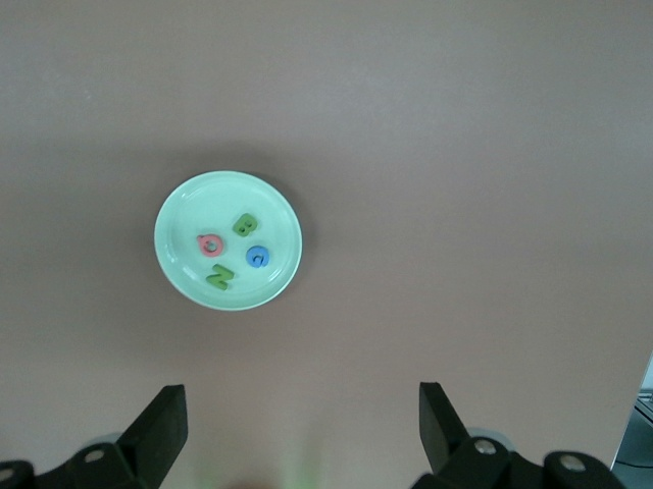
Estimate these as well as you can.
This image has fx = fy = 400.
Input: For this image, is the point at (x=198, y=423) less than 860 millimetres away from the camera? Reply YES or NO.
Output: YES
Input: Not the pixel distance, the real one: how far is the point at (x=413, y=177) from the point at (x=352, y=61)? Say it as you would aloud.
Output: one hundred seventy-three millimetres
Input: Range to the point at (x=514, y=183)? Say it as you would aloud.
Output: five hundred sixty-one millimetres
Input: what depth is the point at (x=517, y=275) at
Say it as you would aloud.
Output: six hundred three millimetres
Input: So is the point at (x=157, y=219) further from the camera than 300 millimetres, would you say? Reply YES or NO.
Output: YES
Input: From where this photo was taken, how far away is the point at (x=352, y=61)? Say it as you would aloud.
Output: five hundred four millimetres
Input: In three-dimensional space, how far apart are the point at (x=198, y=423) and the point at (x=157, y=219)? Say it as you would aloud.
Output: three hundred fifty-three millimetres
